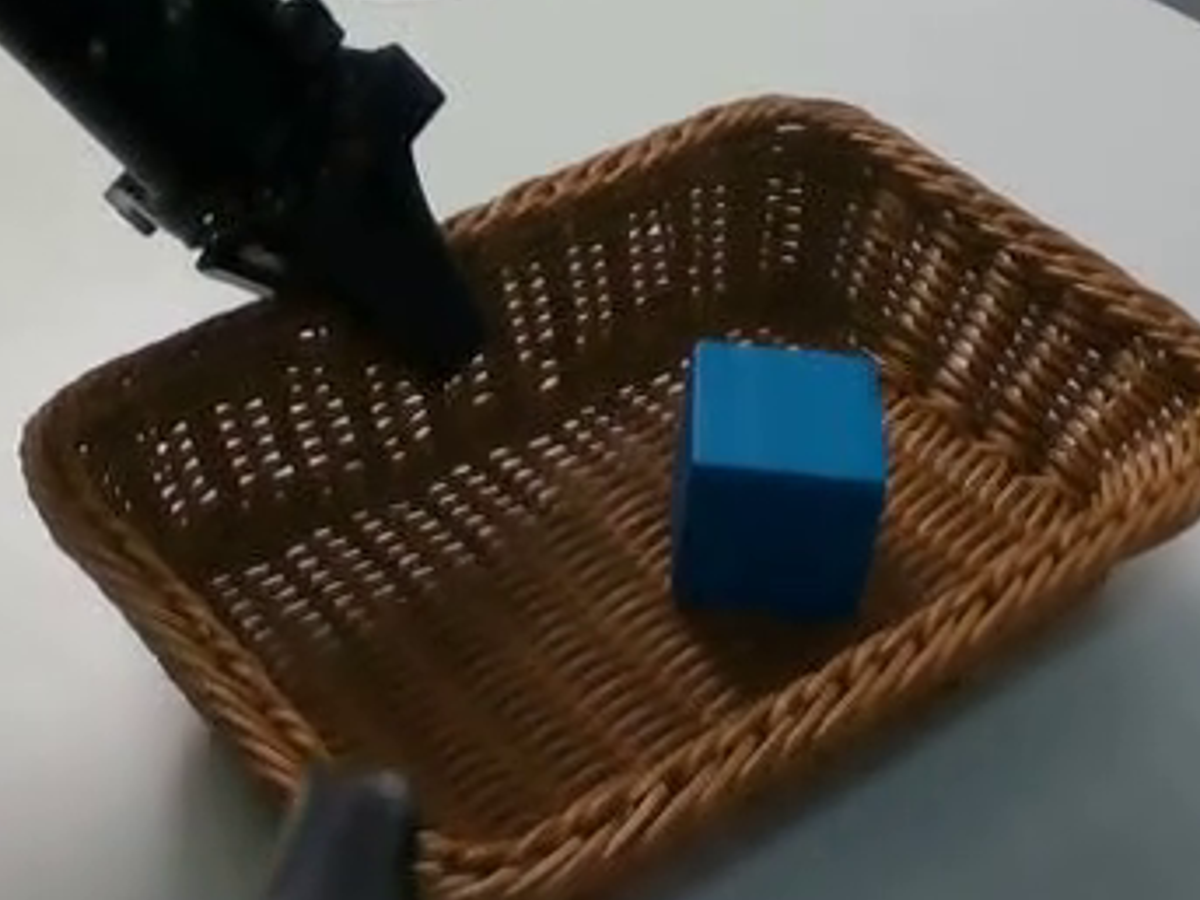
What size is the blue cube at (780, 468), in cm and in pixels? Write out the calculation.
Actual size ~ 7.1 cm
Edges: (767, 612), (792, 351)
Size in pixels = sqrt((792 - 767)**2 + (612 - 351)**2) = 262 px
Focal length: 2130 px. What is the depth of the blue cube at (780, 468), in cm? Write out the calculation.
Depth = focal length * actual size / size in pixels = 2130 * 7.1 / 262 = 57.7 cm
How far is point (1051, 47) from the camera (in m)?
0.835
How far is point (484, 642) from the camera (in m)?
0.581
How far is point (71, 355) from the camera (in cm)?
69.7
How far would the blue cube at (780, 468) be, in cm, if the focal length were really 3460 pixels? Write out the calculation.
Depth = focal length * actual size / size in pixels = 3460 * 7.1 / 262 = 93.8 cm
